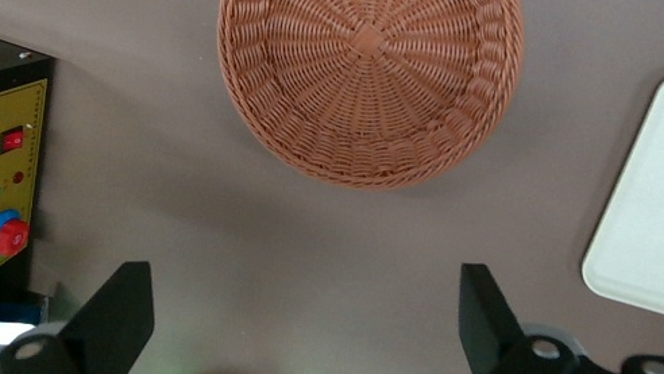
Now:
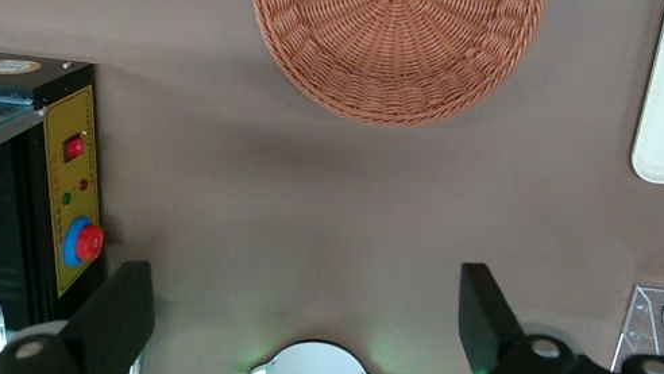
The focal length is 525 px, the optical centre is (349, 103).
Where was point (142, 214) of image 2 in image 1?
[76, 216]
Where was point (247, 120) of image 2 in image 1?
[197, 145]
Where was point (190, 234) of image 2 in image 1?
[121, 246]
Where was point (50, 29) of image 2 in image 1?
[18, 14]
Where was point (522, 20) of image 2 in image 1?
[488, 105]
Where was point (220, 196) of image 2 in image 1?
[157, 215]
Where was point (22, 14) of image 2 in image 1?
out of view
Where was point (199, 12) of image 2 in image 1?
[167, 28]
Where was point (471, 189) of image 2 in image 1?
[411, 262]
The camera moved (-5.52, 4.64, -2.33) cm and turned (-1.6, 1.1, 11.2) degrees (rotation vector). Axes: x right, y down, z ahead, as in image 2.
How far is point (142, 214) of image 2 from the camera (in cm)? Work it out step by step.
In image 1: (76, 216)
Lens distortion: small
Without the rotation = (76, 216) rotated by (1.6, -1.1, -11.2) degrees = (91, 254)
Parallax in x = 91 - 142 = -51 px
Pixels from centre = 91 - 349 = -258 px
Depth = (focal length * move right - pixels from centre * move ahead) / parallax = (525 * (-5.52) - (-258) * (-2.33)) / (-51) = (-2898 - 601.14) / (-51) = -3499.14 / (-51) = 68.6 cm
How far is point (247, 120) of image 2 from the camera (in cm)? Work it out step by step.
In image 1: (197, 145)
Lens distortion: small
Without the rotation = (197, 145) rotated by (1.6, -1.1, -11.2) degrees = (196, 160)
Parallax in x = 196 - 247 = -51 px
Pixels from centre = 196 - 349 = -153 px
Depth = (focal length * move right - pixels from centre * move ahead) / parallax = (525 * (-5.52) - (-153) * (-2.33)) / (-51) = (-2898 - 356.49) / (-51) = -3254.49 / (-51) = 63.8 cm
